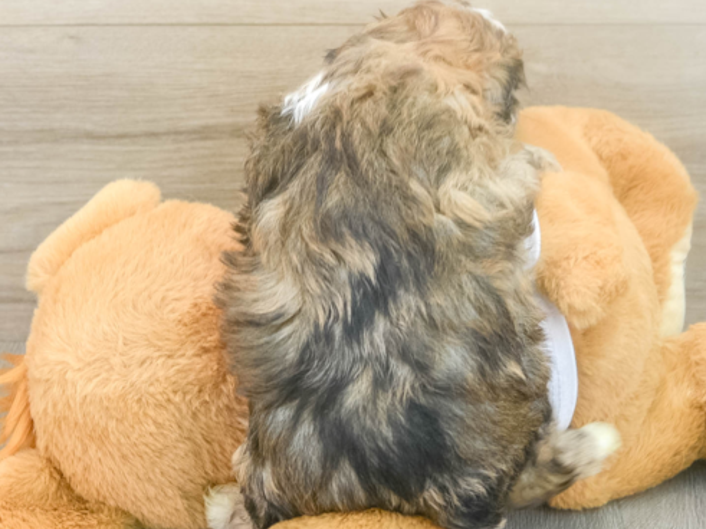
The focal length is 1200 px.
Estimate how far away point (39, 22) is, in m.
0.663
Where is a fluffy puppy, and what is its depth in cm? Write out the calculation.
Position in the image: (394, 291)
Endpoints: (386, 506), (403, 10)
Size in the image = √((403 - 386)² + (506 - 10)²) = 496 px
Physical size ≈ 20.3 cm
Depth = focal length · physical size / size in the image = 1200 · 20.3 / 496 = 49.1 cm
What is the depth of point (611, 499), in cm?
61.3
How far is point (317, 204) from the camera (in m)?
0.485
